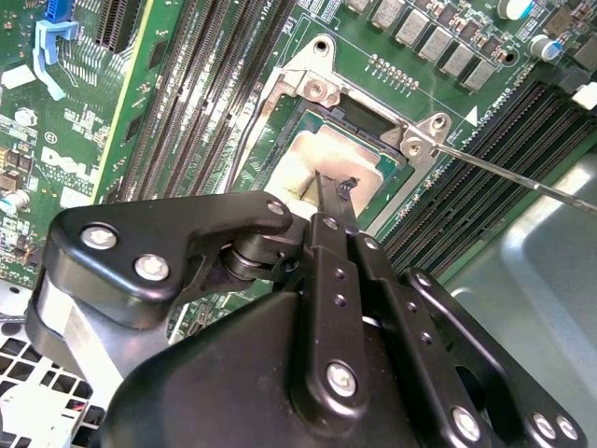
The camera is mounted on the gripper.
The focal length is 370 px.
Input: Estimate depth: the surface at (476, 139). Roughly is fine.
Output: Approximately 15 cm
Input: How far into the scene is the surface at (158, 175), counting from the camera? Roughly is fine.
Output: Approximately 16 cm
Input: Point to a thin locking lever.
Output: (508, 174)
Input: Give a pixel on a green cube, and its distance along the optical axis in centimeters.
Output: This photo doesn't show any green cube.
